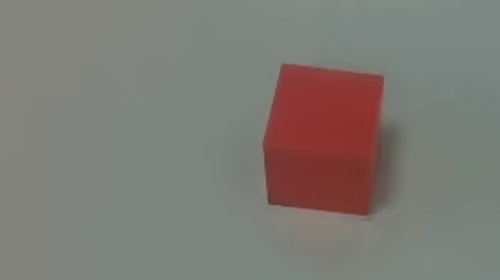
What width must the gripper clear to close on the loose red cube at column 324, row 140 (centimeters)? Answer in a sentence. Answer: The span of the loose red cube at column 324, row 140 from edge to edge is 4.0 centimeters.
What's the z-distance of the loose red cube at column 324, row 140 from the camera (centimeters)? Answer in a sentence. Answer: Measured from the camera, the loose red cube at column 324, row 140 is 38.4 centimeters away.
